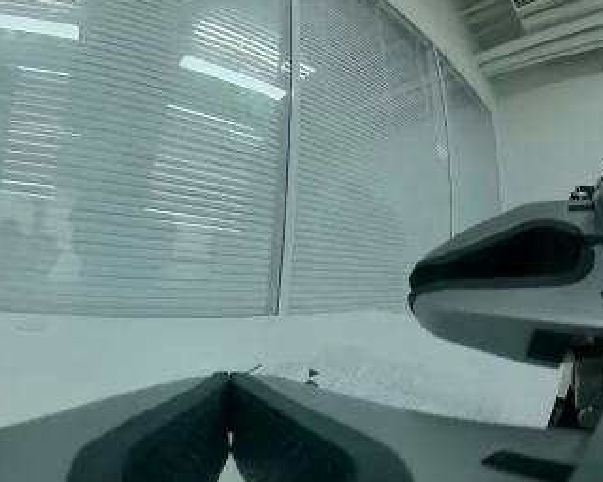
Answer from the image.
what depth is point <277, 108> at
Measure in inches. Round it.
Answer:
28 in
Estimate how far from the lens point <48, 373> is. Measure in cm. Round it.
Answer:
22 cm
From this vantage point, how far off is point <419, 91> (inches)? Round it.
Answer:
46 in
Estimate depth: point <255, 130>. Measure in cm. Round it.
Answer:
68 cm
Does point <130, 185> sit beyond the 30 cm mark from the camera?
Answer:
yes
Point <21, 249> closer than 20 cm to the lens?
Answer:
no
